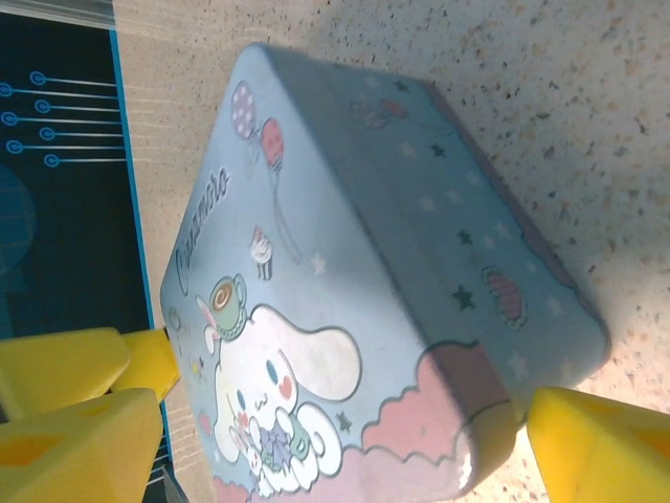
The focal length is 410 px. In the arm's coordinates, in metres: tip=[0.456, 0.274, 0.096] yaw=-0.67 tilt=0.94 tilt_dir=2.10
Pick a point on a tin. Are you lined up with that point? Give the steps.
Tin: at (345, 314)
Spot straight below the gripper: (360, 400)
Offset right in the picture ≈ -0.005 m
Offset up in the picture ≈ 0.020 m
Picture right, in the arm's axes = (cos(yaw), sin(yaw)) = (cos(-0.67), sin(-0.67)) = (0.784, -0.621)
Picture up, in the arm's axes = (-sin(yaw), cos(yaw)) = (0.621, 0.784)
Move = offset right * picture right + offset up * picture up = -0.005 * (0.784, -0.621) + 0.020 * (0.621, 0.784) = (0.009, 0.019) m
Goal = tip + move = (0.456, 0.274) + (0.009, 0.019) = (0.465, 0.293) m
Length of the move = sqrt(0.009^2 + 0.019^2) = 0.021 m
Lined up (within 0.02 m)? 0.021 >= 0.02, so no
